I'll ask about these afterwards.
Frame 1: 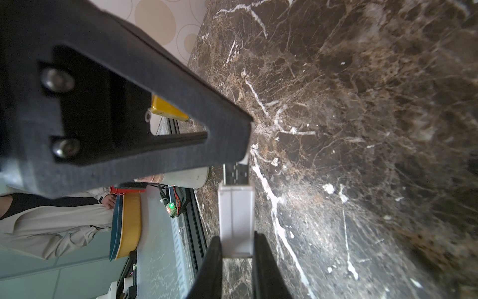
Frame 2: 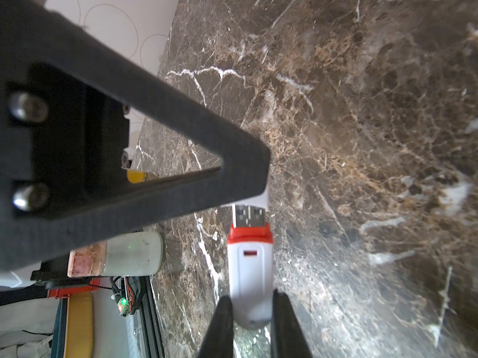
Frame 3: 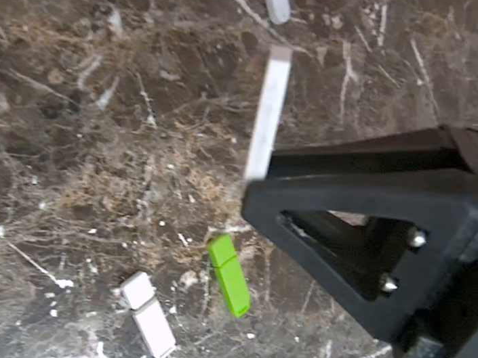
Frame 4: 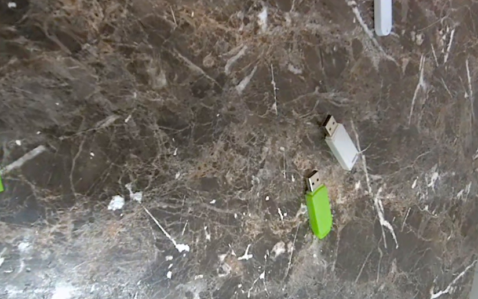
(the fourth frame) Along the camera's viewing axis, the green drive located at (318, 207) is 323mm out.
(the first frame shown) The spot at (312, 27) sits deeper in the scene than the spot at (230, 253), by 90mm.
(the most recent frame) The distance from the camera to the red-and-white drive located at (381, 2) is 341mm.
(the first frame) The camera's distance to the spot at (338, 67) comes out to 153mm.
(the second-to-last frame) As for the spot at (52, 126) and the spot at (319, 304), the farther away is the spot at (319, 304).
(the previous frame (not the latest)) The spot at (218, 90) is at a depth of 339mm.
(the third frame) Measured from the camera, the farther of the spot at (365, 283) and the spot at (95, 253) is the spot at (95, 253).
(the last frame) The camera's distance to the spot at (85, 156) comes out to 197mm.
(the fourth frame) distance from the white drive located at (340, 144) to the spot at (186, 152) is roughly 148mm
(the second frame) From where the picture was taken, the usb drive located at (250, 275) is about 87mm away.
